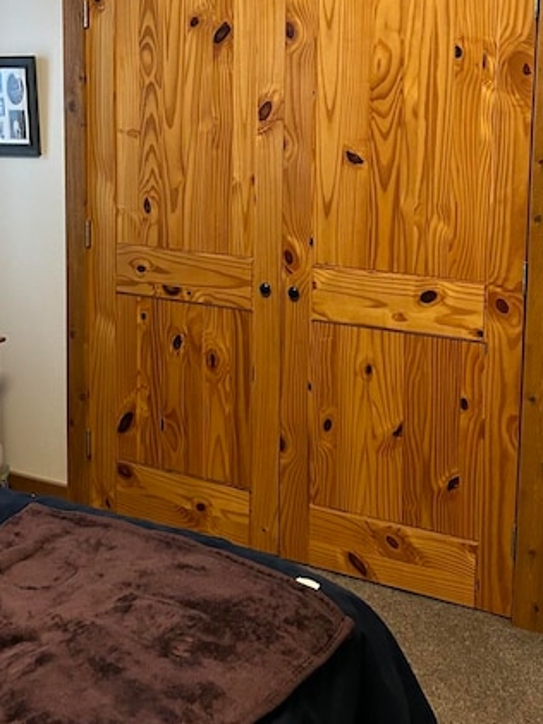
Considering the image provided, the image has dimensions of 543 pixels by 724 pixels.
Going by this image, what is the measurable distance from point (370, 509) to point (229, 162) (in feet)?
4.00

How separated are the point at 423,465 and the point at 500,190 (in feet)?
2.94

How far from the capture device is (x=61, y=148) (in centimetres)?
384

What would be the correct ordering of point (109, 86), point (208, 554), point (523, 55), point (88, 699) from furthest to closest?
point (109, 86) > point (523, 55) > point (208, 554) > point (88, 699)

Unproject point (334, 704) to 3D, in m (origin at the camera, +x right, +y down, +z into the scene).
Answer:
(0.12, 0.66, 2.25)

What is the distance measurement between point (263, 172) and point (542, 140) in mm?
897

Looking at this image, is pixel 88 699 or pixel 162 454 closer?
pixel 88 699

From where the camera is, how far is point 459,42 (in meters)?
3.13

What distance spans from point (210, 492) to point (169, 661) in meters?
1.78

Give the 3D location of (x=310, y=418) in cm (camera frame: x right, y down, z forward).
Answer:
(12, 18, 362)

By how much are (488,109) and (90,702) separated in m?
2.03

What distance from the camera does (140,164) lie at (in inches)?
146

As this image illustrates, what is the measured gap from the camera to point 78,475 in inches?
161

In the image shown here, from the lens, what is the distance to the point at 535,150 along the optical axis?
3088mm

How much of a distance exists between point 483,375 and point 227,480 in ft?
3.27

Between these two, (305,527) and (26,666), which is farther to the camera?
(305,527)

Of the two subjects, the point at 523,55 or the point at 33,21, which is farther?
the point at 33,21

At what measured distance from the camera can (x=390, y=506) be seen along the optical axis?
3572 mm

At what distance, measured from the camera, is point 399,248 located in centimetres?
336

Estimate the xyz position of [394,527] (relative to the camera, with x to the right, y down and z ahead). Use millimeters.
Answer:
(387, 516, 3581)

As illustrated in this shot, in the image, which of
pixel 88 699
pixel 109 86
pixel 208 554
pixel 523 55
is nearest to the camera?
pixel 88 699

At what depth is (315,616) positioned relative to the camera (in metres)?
2.31

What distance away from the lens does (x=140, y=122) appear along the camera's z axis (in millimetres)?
3667
